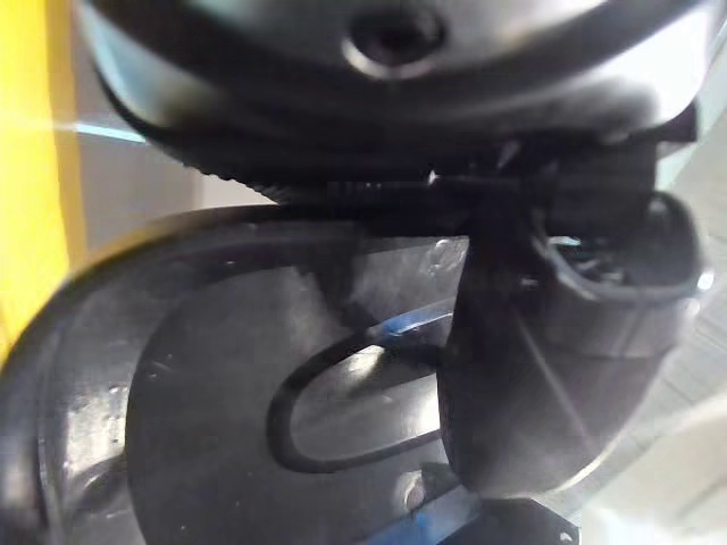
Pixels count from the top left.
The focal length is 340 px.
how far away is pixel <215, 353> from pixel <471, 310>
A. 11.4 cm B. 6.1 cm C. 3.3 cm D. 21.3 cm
B
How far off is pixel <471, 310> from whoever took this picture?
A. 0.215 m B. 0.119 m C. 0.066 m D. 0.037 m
C
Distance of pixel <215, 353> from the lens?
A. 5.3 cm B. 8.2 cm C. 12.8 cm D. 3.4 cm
B
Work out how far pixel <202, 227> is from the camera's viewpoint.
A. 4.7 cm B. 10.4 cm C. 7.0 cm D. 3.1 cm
C
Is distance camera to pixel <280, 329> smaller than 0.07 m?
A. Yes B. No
B
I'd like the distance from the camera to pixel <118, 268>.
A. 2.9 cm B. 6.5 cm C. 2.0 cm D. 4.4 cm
B
